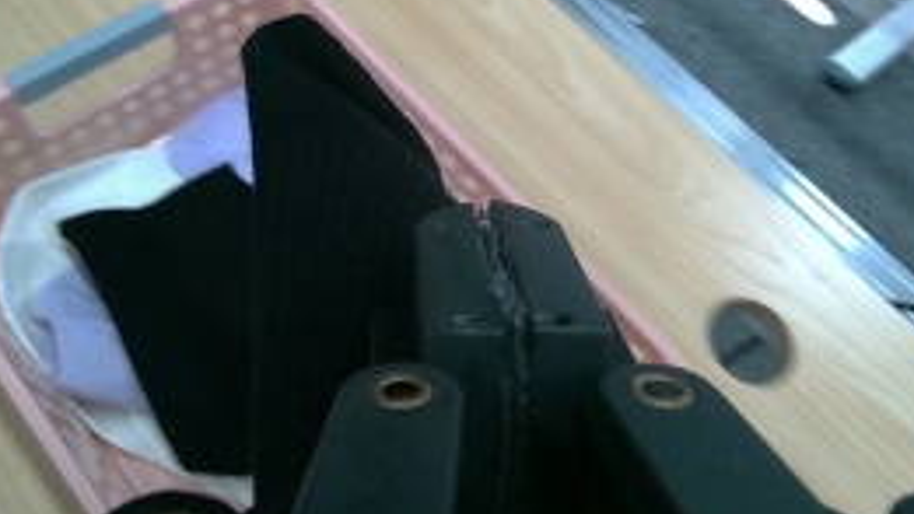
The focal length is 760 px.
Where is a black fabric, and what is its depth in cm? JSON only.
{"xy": [166, 260], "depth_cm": 35.7}
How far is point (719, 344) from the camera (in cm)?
40.8
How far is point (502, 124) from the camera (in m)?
0.455
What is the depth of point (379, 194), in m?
0.143
